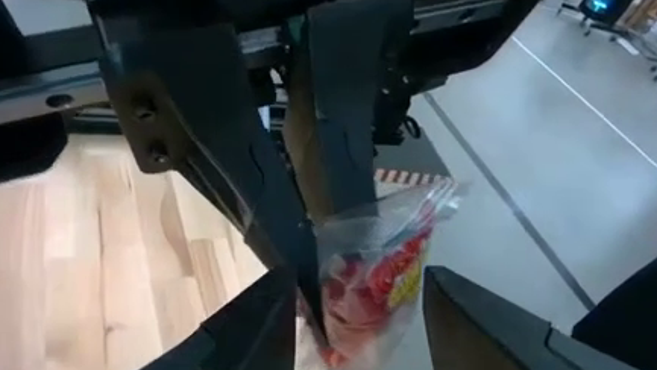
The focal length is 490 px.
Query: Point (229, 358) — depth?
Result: 6.4 centimeters
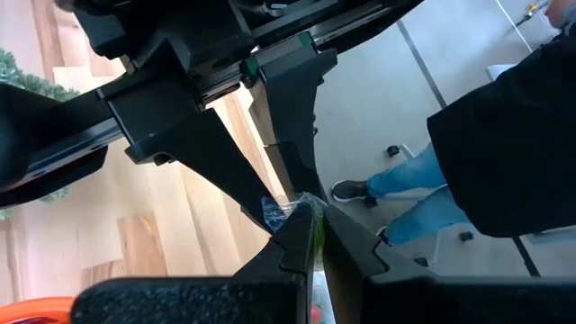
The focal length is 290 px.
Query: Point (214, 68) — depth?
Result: 9.5 centimeters
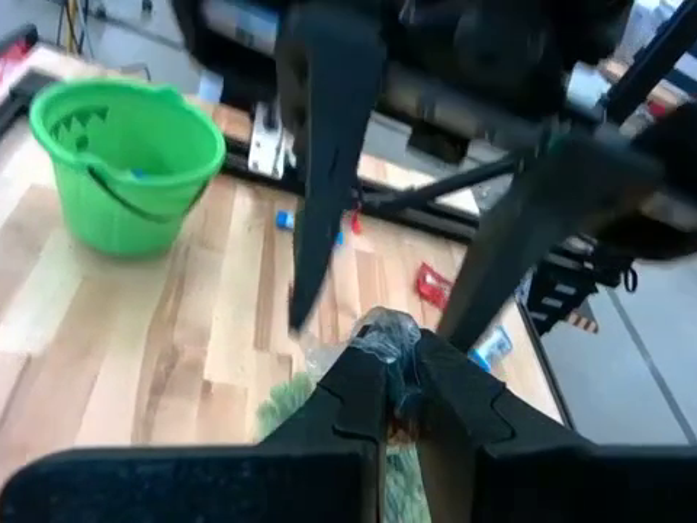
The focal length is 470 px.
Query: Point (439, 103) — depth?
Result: 14.0 centimeters
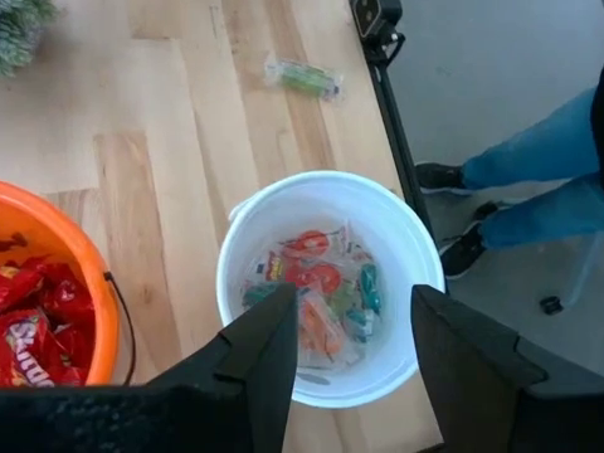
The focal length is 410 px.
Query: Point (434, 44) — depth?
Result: 149.7 centimeters
